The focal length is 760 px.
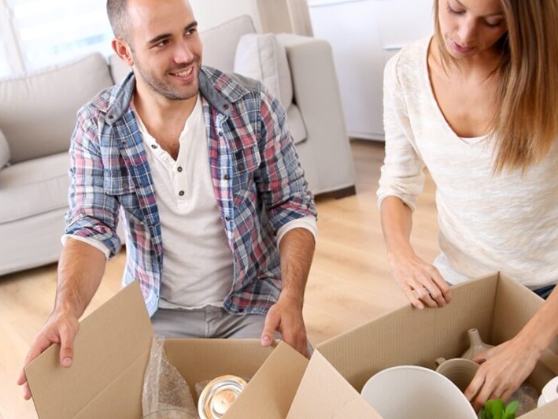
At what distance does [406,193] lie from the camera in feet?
4.45

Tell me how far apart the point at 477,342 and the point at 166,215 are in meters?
0.69

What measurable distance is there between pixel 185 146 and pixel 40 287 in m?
1.93

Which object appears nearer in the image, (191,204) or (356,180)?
(191,204)

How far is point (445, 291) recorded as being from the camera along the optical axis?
96cm

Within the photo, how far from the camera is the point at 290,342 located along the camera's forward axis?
1.15 meters

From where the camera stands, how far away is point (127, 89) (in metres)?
1.45

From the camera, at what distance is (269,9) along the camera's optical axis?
4.30 meters

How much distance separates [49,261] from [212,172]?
201 centimetres

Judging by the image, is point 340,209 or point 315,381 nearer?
point 315,381

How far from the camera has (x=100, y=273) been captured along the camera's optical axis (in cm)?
132

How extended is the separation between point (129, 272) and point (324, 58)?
1.92 meters

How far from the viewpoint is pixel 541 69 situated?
1.05 meters

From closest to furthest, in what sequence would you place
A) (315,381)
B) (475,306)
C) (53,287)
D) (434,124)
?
(315,381) < (475,306) < (434,124) < (53,287)

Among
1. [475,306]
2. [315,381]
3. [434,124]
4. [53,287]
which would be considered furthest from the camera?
[53,287]

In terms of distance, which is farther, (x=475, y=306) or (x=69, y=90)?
(x=69, y=90)

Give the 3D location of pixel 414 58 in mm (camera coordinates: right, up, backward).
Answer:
(231, 257, -1302)

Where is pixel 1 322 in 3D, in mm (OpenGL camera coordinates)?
(-1047, -426, -2857)

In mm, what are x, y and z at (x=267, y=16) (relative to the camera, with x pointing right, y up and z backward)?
(-62, 1092, -4304)

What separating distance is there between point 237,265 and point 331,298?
3.50ft

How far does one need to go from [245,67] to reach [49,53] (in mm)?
1779

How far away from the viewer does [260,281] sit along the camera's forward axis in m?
1.50

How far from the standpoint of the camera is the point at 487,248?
1.27 m
